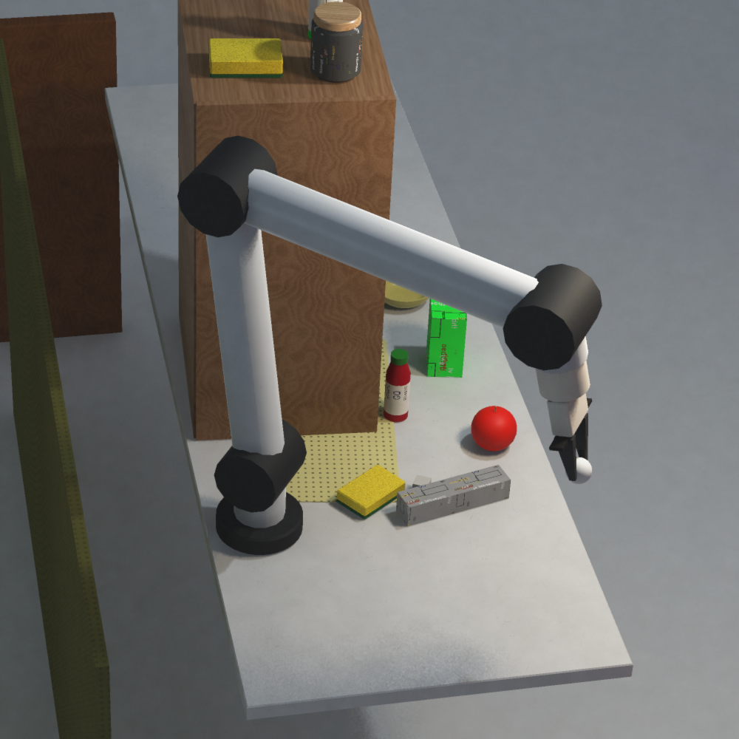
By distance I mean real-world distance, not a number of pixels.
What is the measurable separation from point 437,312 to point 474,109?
254.7 centimetres

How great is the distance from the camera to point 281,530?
154.18 inches

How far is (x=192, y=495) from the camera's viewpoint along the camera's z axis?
210.34 inches

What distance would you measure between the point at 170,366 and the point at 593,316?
42.12 inches

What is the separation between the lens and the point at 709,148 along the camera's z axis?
6.615 m

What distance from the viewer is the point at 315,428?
416.4cm

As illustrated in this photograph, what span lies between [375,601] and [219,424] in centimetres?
47.7

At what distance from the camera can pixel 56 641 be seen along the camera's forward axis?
4.531 m

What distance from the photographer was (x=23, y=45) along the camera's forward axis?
5304 mm

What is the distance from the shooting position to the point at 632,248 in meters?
6.203

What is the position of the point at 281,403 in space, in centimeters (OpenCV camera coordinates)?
(-14.9, 5.7, 412.1)

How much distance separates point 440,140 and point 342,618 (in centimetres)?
296.6

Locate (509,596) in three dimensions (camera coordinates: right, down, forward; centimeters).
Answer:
(22.2, 36.0, 386.5)

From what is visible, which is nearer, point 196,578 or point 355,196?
point 355,196

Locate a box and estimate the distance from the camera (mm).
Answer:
(445,341), 4276 mm

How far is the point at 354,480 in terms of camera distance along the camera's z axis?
4.037 metres

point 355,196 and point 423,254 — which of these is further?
point 355,196

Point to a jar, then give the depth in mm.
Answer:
(336, 42), 3780 mm
